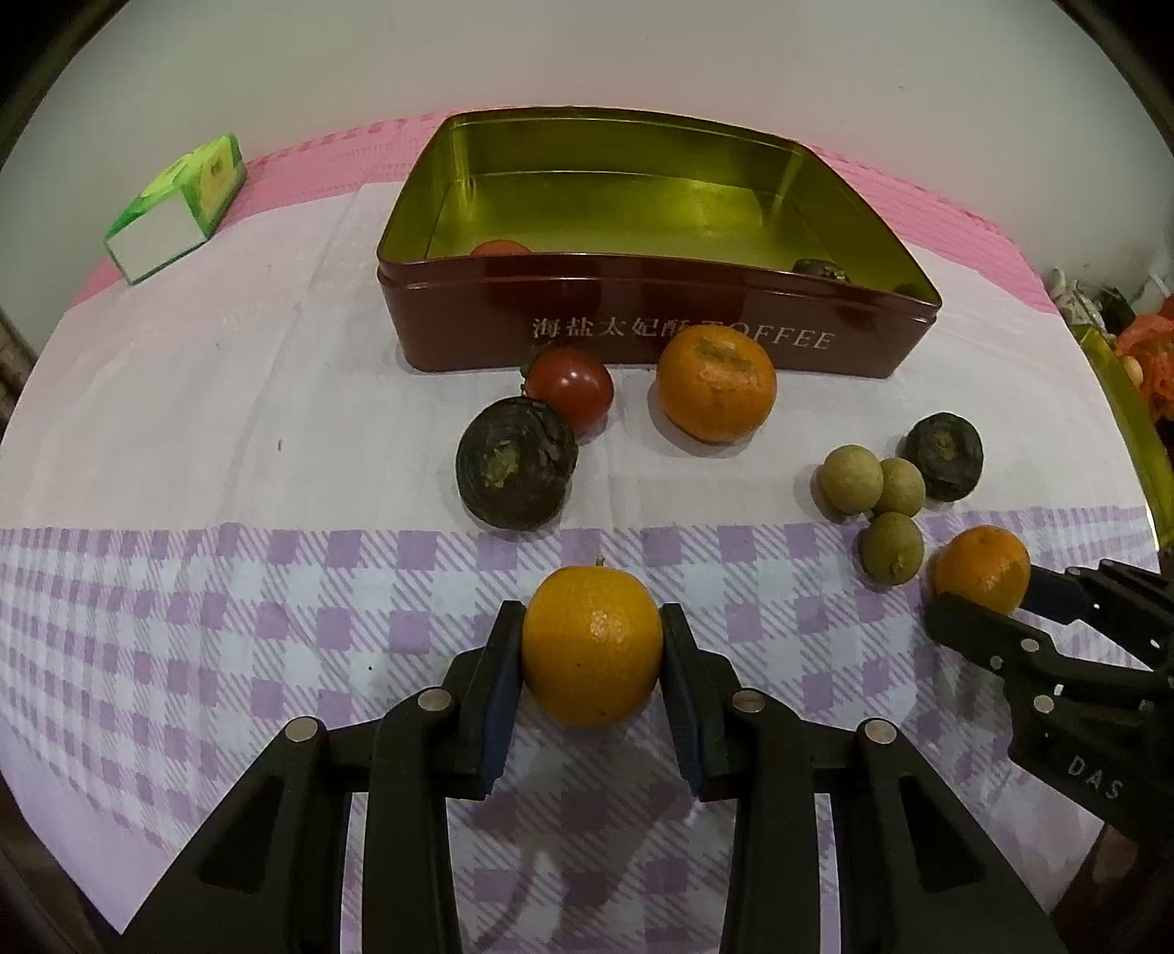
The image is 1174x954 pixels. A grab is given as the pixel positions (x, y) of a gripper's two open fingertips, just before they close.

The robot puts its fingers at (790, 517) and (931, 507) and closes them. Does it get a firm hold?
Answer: No

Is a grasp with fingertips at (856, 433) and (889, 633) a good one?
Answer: Yes

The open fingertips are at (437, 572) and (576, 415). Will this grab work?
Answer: No

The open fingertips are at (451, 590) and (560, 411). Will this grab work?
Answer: No

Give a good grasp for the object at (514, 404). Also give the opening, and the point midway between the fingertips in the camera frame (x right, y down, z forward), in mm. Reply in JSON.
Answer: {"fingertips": [[471, 401], [582, 567]], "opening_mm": 69, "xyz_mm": [-20, -5, 138]}

